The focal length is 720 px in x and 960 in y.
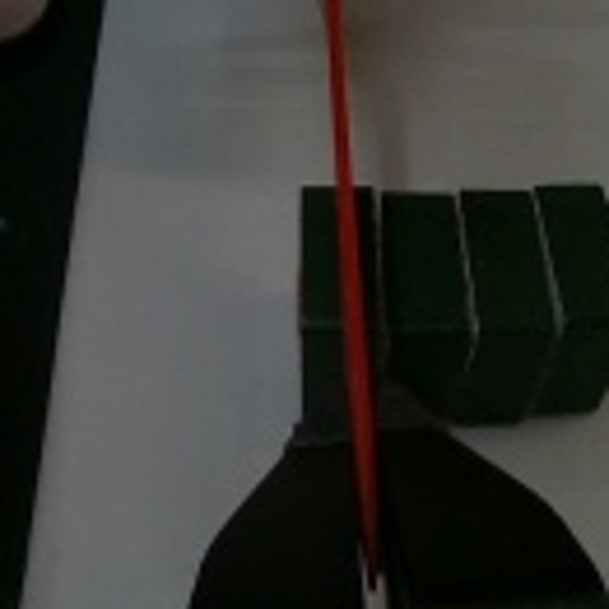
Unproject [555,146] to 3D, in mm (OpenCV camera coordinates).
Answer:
(79, -37, 223)

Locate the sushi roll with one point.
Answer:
(467,309)

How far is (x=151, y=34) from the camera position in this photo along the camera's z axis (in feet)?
0.79

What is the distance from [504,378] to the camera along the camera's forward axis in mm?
165

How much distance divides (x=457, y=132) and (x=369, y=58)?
3.8cm

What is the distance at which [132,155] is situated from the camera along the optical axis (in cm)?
22.0

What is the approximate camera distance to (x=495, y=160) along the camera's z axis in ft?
0.72

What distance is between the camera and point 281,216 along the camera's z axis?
209 millimetres

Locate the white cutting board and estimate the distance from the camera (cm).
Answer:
[532, 58], 24.0 cm

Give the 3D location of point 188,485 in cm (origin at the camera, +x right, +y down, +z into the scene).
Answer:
(-2.8, 3.3, 17.4)

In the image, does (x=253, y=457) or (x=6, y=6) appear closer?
(x=253, y=457)

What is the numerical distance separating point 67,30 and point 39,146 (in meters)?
0.04

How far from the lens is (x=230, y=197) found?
8.37 inches

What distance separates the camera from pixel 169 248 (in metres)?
0.20

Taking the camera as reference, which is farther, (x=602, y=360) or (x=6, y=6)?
(x=6, y=6)

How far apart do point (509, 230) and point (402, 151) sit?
0.206 ft

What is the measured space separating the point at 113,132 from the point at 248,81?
44 mm

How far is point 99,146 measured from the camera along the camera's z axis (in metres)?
0.22
